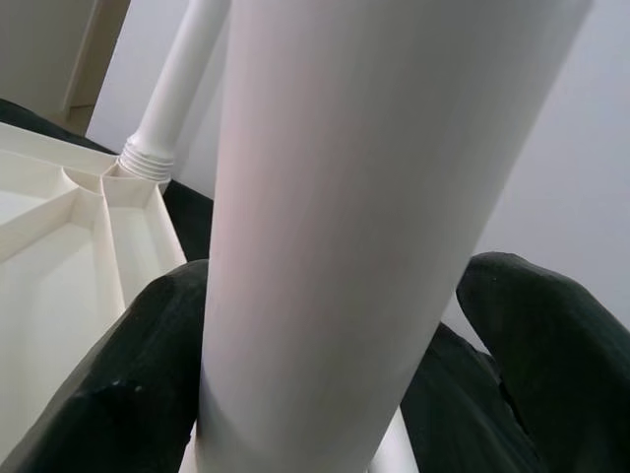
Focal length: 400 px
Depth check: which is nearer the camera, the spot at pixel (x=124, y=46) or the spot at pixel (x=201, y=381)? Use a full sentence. Weighing the spot at pixel (x=124, y=46) against the spot at pixel (x=201, y=381) for camera distance, the nearer is the spot at pixel (x=201, y=381).
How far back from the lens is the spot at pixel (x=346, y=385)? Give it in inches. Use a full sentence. In this image, the depth of the spot at pixel (x=346, y=385) is roughly 2.4 in.
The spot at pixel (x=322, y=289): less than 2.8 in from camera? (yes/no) Yes.
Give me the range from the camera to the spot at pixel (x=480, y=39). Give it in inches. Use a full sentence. The distance between the lens and the spot at pixel (x=480, y=39) is 1.6 in.
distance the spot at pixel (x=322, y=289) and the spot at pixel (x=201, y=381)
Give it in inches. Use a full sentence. The spot at pixel (x=201, y=381) lies at a distance from the spot at pixel (x=322, y=289) of about 1.2 in.
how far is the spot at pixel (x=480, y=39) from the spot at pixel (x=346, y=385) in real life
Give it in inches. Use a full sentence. The segment joining the spot at pixel (x=346, y=385) and the spot at pixel (x=480, y=39) has a length of 1.9 in.
